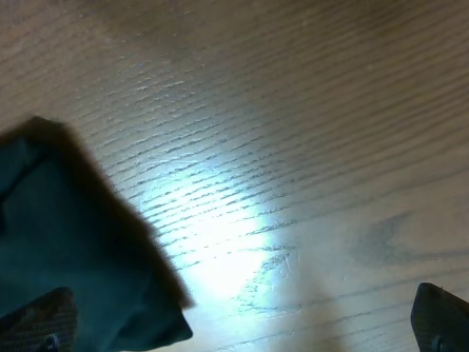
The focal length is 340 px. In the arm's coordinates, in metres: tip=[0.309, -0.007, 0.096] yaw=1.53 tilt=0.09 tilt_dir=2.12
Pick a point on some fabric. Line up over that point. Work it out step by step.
Fabric: at (16, 235)
Going straight down, the gripper lands at: (228, 179)
Error right in the image ≈ -0.125 m
Error up in the image ≈ -0.033 m
Image right, in the arm's axes = (cos(yaw), sin(yaw)) = (cos(1.53), sin(1.53)) = (0.041, 0.999)
Image up, in the arm's axes = (-sin(yaw), cos(yaw)) = (-0.999, 0.041)
Move = error right * image right + error up * image up = -0.125 * (0.041, 0.999) + (-0.033) * (-0.999, 0.041) = (0.028, -0.126) m
Goal = tip + move = (0.309, -0.007) + (0.028, -0.126) = (0.337, -0.133) m
Length of the move = sqrt(0.028^2 + (-0.126)^2) = 0.129 m
Lined up before the move (within 0.02 m)? 0.129 >= 0.02, so no
